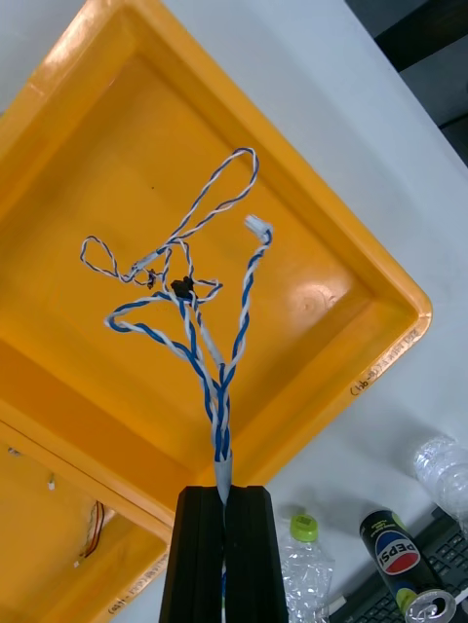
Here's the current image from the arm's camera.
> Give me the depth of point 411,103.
33.7cm
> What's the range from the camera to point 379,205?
35.8cm
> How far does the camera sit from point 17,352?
35.1cm
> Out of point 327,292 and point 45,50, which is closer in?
Point 45,50
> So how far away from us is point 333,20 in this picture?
31.2cm
